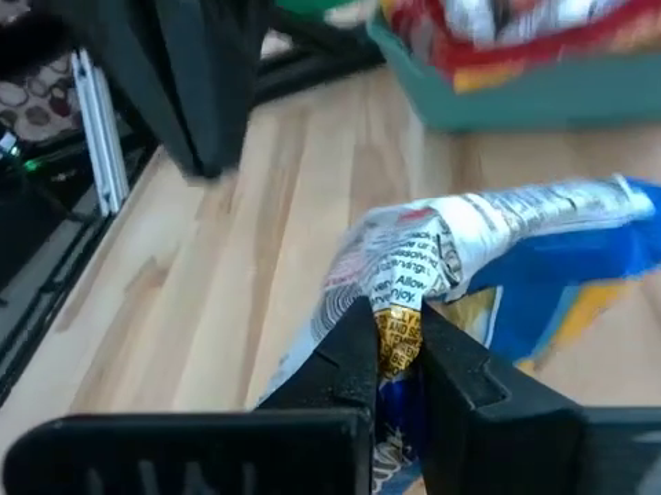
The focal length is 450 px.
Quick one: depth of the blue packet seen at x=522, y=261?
The camera is 11.1 cm from the blue packet seen at x=522, y=261.

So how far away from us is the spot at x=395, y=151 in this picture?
Maybe 30.9 cm.

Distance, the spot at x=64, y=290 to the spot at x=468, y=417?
Looks like 37.9 cm.

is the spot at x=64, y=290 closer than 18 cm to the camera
Nope

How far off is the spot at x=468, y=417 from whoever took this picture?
Close to 6.0 cm.

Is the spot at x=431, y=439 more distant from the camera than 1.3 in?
Yep

